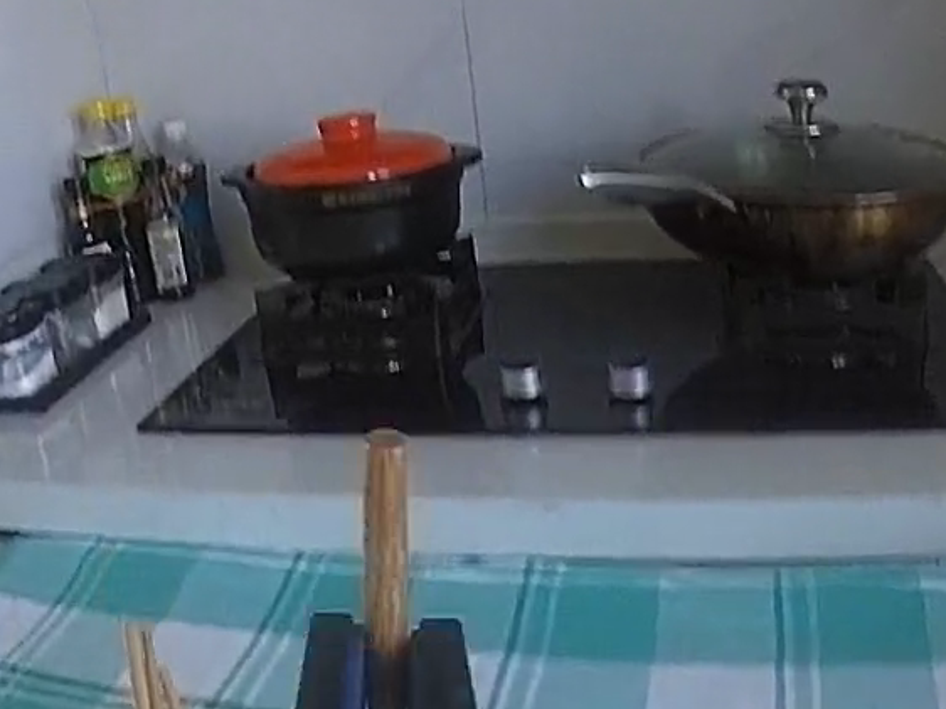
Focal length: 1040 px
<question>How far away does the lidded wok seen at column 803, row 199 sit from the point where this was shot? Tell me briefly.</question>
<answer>74.2 centimetres, roughly.</answer>
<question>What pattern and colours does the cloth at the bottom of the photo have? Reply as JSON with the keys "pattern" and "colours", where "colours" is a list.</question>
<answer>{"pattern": "checked", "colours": ["green", "white"]}</answer>
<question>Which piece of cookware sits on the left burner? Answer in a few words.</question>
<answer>The dark pot with the orange-red lid</answer>
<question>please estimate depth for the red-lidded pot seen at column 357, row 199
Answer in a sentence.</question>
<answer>It's roughly 90.9 centimetres from the lens.</answer>
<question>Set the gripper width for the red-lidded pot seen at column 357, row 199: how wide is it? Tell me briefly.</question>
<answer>Around 20.4 centimetres, I'd say.</answer>
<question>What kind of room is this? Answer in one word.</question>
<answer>Kitchen</answer>
